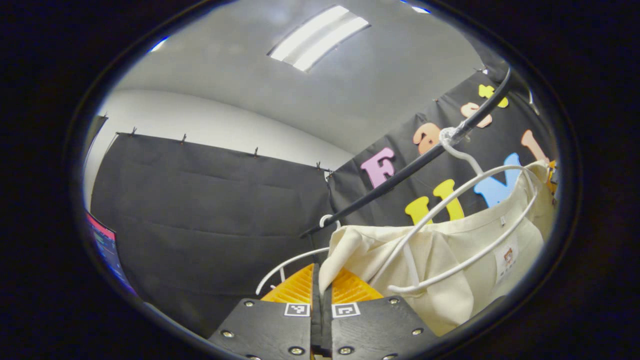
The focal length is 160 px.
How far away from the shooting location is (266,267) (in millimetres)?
687

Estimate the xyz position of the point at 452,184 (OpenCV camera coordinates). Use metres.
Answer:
(0.681, 0.009, 0.613)

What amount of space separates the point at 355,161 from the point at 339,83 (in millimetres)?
1469

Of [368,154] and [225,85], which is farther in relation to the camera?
[225,85]

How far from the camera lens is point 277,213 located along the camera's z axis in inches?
38.29

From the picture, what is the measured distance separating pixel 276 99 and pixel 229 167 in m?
1.568

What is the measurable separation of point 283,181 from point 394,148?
879mm

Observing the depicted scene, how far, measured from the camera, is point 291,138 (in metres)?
2.070

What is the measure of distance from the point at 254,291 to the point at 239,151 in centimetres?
113.8

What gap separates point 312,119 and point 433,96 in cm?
216.9

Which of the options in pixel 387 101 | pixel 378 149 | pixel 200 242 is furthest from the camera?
pixel 387 101

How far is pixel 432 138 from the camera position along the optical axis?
0.803 meters

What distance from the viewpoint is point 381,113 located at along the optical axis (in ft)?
7.465

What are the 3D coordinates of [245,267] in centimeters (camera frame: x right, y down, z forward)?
(-36.8, 47.6, 62.8)

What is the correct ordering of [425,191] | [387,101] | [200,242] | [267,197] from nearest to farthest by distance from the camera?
1. [200,242]
2. [425,191]
3. [267,197]
4. [387,101]

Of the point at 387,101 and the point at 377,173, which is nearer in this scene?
the point at 377,173

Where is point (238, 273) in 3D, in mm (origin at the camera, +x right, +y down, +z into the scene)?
(-396, 499, 584)

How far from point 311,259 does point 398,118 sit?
274.7 cm

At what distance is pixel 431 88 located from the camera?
5.402 ft

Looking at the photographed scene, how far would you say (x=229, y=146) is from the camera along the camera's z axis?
1.361 m

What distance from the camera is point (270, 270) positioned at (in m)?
0.684

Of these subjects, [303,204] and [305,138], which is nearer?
[303,204]

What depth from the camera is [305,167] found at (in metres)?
1.454
